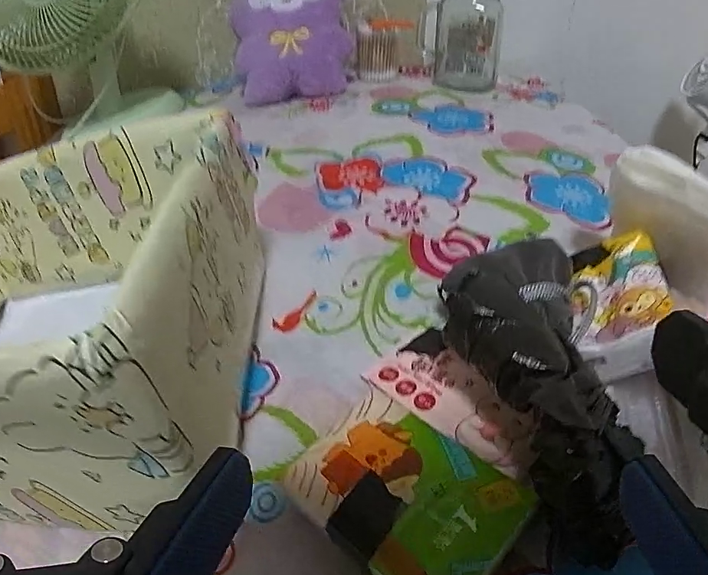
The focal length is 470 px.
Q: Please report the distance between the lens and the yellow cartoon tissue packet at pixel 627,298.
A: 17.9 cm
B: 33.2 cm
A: A
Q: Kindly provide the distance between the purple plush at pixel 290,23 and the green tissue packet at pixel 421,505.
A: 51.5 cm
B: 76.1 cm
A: A
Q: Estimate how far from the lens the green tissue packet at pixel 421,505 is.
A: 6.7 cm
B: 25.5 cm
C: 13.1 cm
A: C
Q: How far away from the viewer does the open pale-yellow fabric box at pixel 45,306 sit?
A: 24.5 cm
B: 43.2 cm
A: A
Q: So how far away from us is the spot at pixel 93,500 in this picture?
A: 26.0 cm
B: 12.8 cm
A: B
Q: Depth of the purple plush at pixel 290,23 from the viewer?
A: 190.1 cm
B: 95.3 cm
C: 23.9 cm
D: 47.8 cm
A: D
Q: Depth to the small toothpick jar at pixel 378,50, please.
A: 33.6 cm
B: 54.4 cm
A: B
